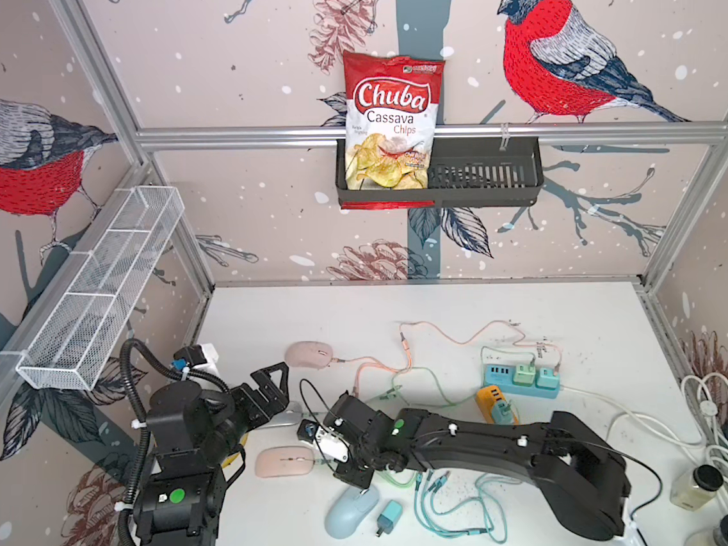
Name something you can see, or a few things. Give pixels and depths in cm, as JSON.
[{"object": "right rear frame post", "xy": [695, 200], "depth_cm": 106.3}, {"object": "red Chuba cassava chips bag", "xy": [389, 164], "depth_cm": 88.4}]
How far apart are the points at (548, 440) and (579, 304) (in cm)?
75.6
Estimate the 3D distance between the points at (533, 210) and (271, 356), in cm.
71.5
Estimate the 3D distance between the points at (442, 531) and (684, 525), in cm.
43.8
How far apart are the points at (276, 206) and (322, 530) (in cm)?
72.5
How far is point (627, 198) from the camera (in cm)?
109.3
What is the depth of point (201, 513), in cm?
49.2
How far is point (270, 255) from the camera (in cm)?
121.5
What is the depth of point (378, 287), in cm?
128.1
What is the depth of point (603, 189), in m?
1.088
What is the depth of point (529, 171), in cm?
95.8
